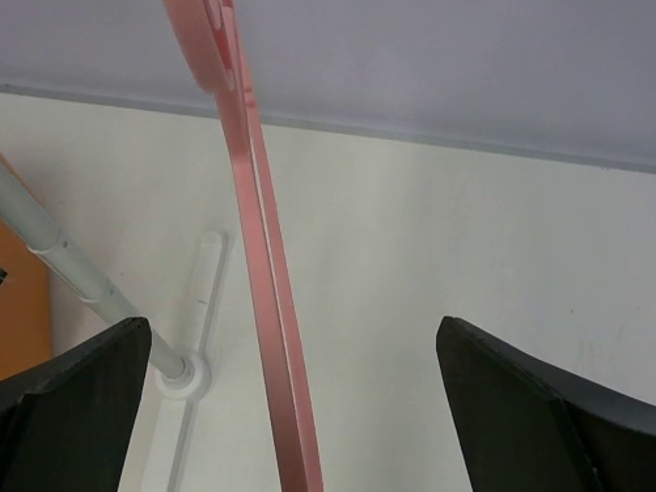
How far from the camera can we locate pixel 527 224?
646 millimetres

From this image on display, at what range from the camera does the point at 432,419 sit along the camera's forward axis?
534 millimetres

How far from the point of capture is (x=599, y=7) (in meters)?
0.530

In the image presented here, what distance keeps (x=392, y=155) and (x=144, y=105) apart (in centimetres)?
39.7

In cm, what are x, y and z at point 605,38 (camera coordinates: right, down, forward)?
(29.0, -21.7, 55.8)

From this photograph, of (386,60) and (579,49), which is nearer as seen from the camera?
(579,49)

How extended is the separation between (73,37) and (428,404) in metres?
0.685

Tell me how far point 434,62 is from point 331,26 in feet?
0.424

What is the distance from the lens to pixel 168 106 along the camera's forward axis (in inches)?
31.07

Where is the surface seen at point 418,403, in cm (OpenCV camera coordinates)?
(9.5, 16.7, 54.3)

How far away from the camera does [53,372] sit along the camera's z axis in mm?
97

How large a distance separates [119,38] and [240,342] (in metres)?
0.456

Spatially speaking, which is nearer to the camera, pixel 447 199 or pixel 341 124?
pixel 447 199

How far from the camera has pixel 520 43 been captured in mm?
584

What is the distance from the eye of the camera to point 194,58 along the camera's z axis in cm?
11.4

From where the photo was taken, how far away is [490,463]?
11.2cm

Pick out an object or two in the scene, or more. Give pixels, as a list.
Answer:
- hanger (263, 271)

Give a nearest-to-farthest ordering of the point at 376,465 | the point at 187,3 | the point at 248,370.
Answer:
1. the point at 187,3
2. the point at 376,465
3. the point at 248,370
